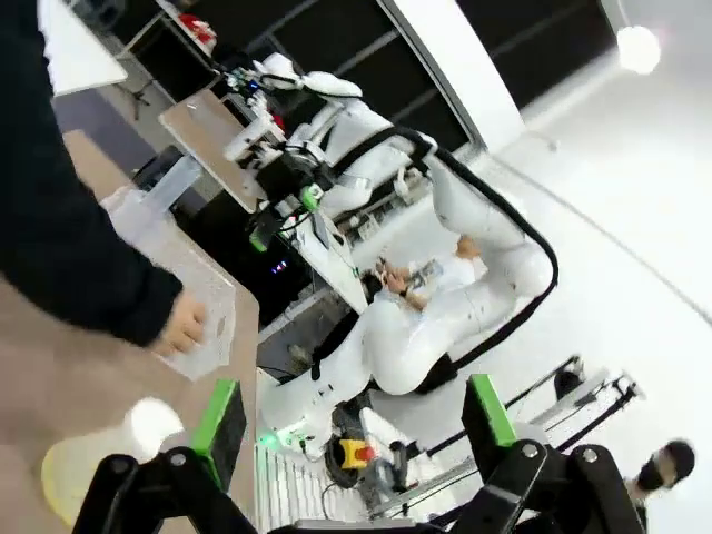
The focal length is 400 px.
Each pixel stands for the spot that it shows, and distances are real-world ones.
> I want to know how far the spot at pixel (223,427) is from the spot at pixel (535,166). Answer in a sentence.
My estimate is 465 centimetres.
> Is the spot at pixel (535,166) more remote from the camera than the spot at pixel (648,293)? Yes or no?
yes
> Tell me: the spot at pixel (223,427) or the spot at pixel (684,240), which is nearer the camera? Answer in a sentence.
It looks like the spot at pixel (223,427) is nearer.
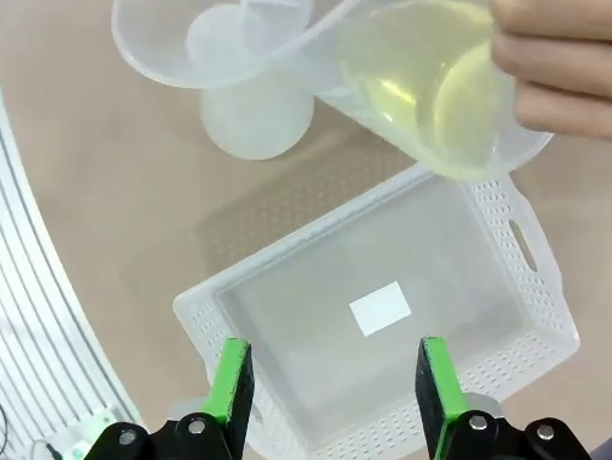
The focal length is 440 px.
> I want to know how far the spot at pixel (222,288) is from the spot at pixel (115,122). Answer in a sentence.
My estimate is 20 centimetres.
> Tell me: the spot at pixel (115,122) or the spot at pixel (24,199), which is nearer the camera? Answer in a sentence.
It looks like the spot at pixel (115,122) is nearer.
